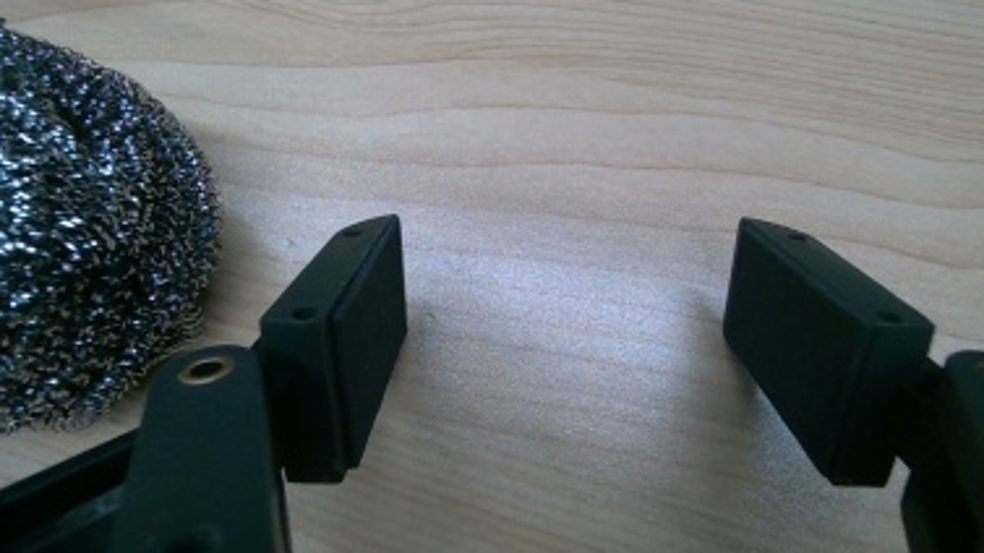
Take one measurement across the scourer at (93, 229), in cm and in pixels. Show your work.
Actual size ≈ 5.7 cm
Endpoints: (93, 63), (93, 418)
Size in the image = 418 − 63 = 355 px
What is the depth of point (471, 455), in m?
0.096
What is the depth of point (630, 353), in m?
0.105
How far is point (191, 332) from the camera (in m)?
0.101
